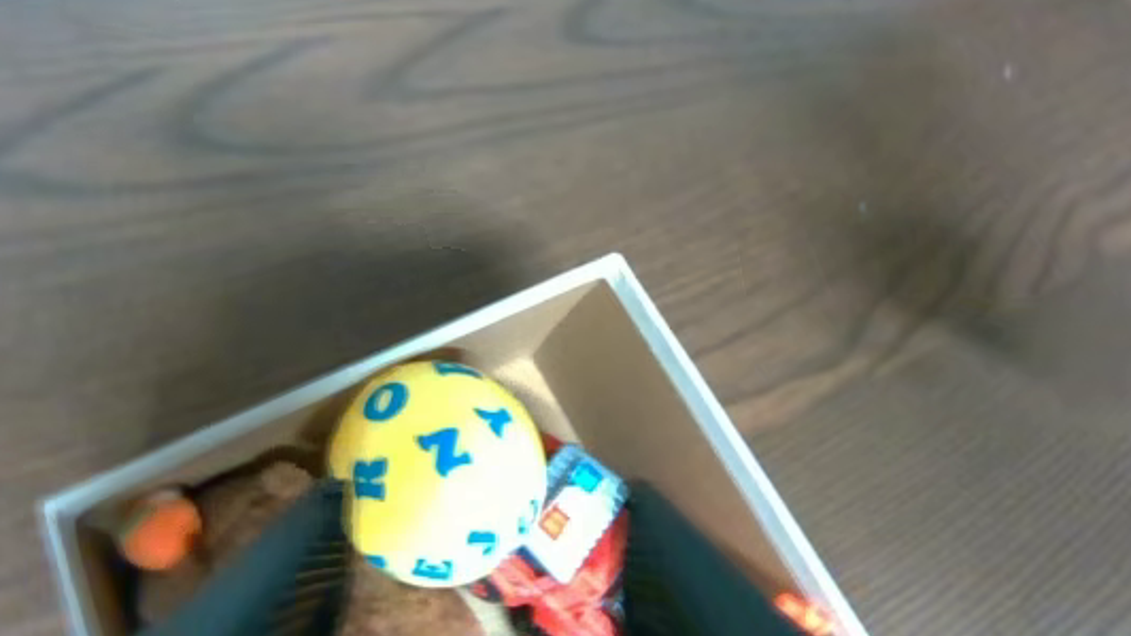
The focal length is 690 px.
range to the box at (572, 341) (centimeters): 27.4
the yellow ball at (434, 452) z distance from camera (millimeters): 195
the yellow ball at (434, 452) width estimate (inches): 2.5
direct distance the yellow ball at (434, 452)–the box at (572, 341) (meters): 0.096
